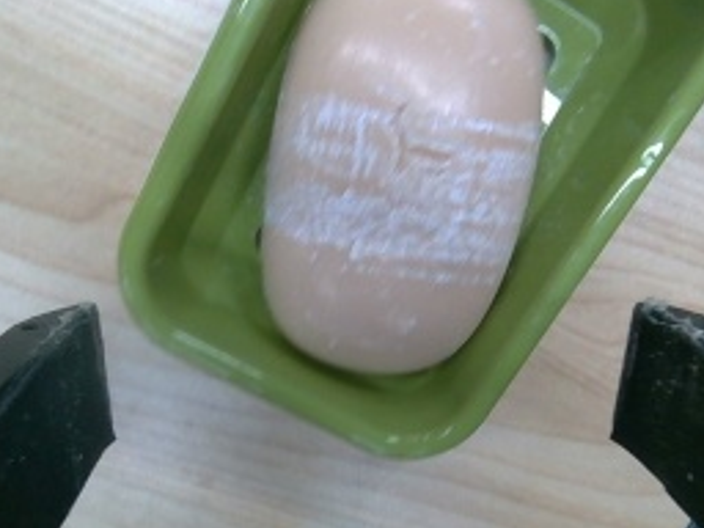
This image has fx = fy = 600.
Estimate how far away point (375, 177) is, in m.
0.113
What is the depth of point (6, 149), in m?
0.156
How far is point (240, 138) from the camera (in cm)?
14.3
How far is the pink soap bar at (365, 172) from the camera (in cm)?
11.8
